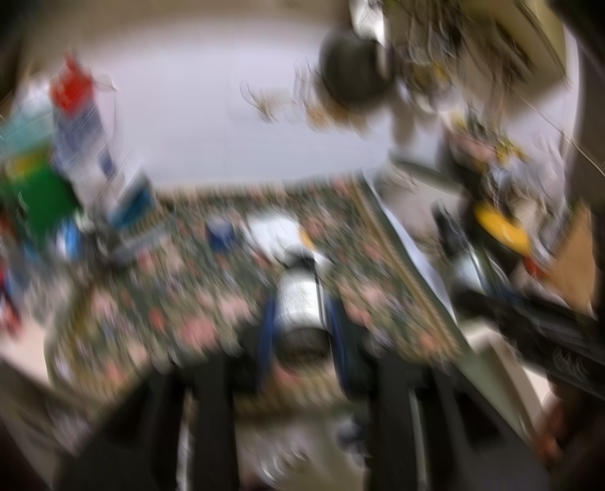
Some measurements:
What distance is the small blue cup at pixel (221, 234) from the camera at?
46.1 cm
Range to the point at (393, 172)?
52.7 cm
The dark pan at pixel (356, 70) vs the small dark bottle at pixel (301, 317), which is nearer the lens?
the small dark bottle
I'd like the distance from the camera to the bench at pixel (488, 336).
35.3 cm
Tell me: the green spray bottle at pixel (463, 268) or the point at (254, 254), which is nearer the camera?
the green spray bottle at pixel (463, 268)
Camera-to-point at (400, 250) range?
54.4 cm
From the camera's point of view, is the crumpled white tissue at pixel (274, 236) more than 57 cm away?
no
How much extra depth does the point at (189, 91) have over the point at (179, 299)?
8.8 cm
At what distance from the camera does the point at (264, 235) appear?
45.9 cm
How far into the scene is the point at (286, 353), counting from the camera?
9.4 cm
